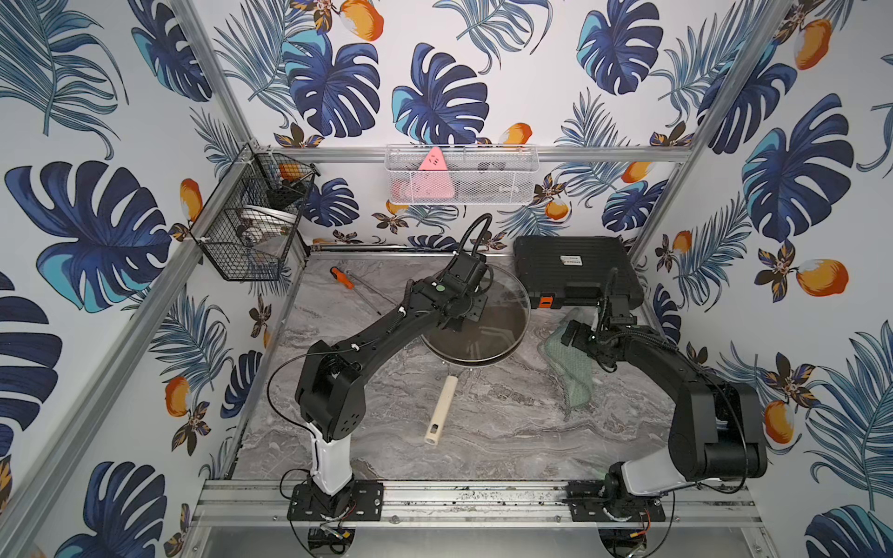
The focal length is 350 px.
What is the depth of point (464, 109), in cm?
86.8
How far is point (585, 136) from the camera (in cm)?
93.0
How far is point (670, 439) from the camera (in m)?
0.500
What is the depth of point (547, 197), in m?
1.088
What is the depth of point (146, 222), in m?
0.624
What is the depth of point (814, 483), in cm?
62.6
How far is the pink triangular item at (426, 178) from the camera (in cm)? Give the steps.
Opposite edges: (426, 156), (426, 199)
Real size ≈ 10.6 cm
Apparent size = 199 - 156 = 43 px
Depth = focal length · real size / apparent size = 350 · 10.6 / 43 = 86.3 cm
